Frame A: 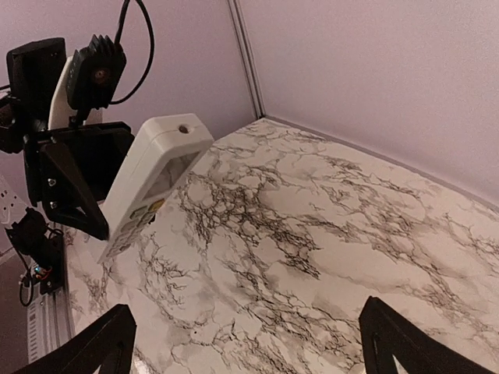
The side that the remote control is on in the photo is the left.
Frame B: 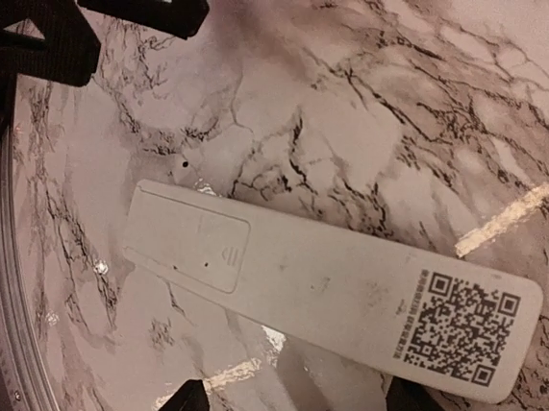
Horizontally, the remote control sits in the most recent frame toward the right.
